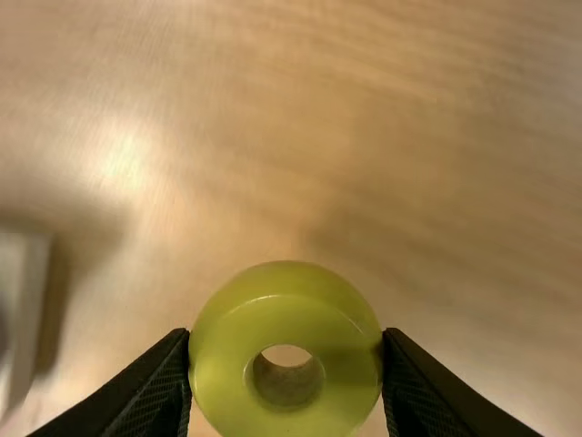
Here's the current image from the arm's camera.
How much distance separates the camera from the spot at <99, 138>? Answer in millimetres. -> It's 141 mm away.
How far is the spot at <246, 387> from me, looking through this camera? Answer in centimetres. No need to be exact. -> Roughly 8 cm.
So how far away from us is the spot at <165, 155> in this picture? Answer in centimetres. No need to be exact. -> 14 cm from the camera.
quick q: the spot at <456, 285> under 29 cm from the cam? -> Yes.
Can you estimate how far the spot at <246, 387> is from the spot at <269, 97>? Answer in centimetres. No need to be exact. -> roughly 10 cm
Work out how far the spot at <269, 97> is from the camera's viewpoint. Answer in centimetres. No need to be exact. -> About 14 cm.
